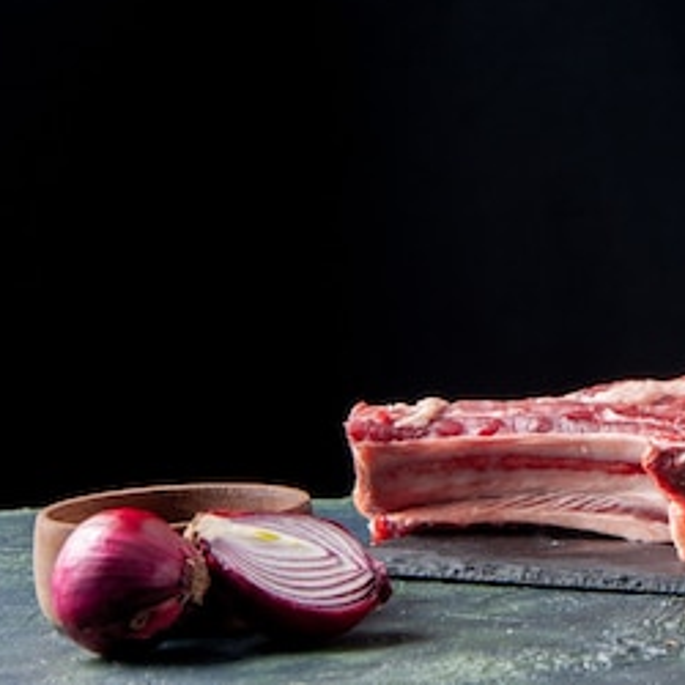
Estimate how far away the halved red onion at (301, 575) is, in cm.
167.6
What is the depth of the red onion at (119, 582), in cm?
164.2
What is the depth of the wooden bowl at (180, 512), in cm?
176.7
